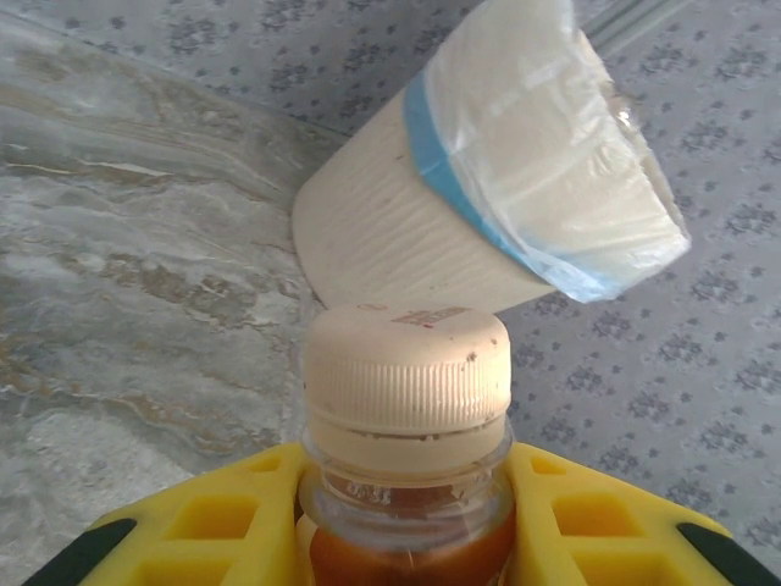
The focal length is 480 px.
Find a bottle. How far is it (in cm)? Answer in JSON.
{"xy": [408, 501], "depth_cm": 6.9}
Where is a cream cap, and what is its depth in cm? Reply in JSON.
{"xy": [408, 385], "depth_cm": 6.7}
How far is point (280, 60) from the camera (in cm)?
50.3
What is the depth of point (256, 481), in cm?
7.5
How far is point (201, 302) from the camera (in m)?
0.373
